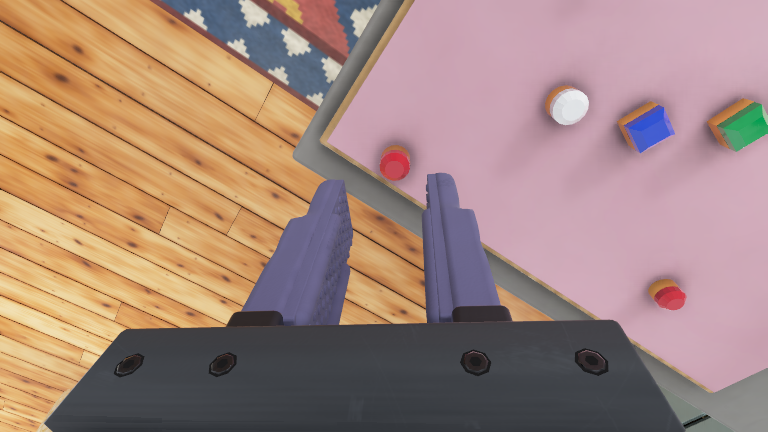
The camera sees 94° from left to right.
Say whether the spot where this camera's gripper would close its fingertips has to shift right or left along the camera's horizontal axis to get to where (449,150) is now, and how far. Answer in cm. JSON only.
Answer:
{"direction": "right", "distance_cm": 3.5}

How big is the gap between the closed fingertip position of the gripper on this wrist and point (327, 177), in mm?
90

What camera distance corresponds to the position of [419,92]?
190mm

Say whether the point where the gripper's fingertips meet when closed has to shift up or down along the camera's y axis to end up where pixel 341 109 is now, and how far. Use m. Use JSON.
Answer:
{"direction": "up", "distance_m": 0.054}

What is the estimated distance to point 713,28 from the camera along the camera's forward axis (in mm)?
167

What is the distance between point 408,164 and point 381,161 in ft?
0.05

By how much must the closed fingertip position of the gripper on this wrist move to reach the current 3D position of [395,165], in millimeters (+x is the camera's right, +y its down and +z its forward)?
(4, -23, 42)

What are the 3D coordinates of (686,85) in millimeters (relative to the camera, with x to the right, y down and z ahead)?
(151, -65, 180)

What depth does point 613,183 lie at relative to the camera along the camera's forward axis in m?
0.21

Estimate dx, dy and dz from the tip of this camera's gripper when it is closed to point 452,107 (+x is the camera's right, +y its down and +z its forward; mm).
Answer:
(35, -54, 39)

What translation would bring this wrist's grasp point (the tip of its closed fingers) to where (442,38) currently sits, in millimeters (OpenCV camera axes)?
(27, -82, 23)

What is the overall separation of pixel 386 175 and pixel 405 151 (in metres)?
0.02

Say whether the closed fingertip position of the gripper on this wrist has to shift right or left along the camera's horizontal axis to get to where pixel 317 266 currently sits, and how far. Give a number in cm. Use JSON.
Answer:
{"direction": "left", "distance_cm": 2.0}

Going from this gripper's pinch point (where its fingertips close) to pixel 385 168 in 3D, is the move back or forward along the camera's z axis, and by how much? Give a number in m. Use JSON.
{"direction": "forward", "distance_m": 0.043}

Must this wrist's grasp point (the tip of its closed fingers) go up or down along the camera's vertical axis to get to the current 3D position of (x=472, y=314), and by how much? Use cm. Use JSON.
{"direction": "down", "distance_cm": 2.6}

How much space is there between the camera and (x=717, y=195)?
0.21 meters

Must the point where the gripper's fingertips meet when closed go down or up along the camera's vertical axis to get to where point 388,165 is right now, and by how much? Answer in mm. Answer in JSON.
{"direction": "up", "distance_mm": 23}

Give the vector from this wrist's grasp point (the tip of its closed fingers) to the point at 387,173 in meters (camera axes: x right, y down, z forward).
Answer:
(0.000, -0.019, 0.044)

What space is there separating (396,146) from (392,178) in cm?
1.9

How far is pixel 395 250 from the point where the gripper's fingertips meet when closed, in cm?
113.1
